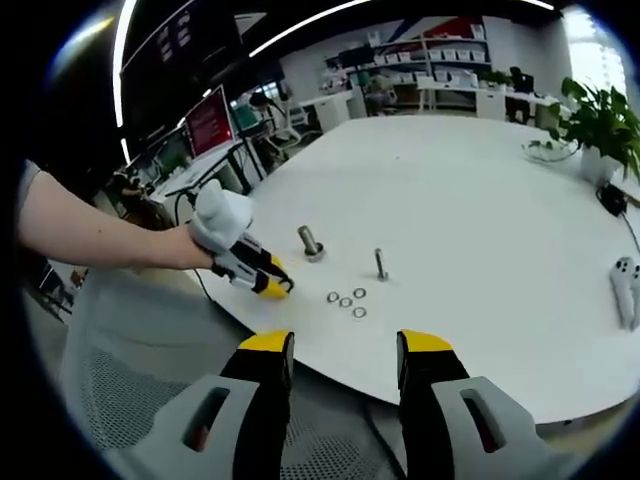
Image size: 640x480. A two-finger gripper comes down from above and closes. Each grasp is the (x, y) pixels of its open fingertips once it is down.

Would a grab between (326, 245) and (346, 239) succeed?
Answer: No

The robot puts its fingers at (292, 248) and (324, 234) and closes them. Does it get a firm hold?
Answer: Yes

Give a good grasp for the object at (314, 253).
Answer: [[296, 251], [322, 233]]

